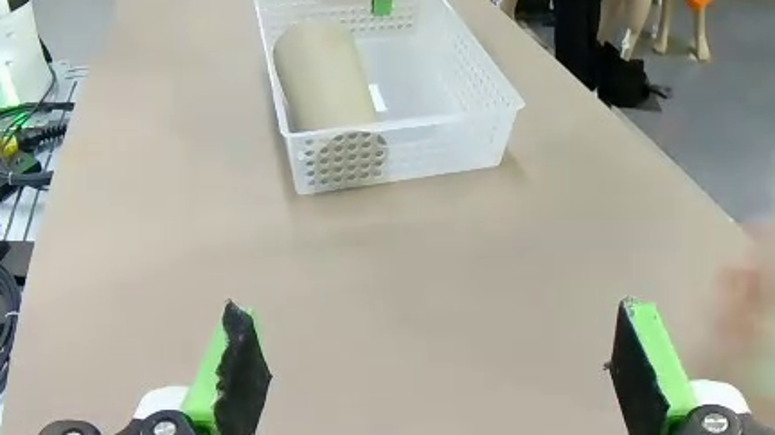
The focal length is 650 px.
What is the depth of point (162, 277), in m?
0.45
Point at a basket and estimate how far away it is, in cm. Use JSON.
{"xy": [445, 63], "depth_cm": 72.9}
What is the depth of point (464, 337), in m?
0.43
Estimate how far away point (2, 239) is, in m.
0.64
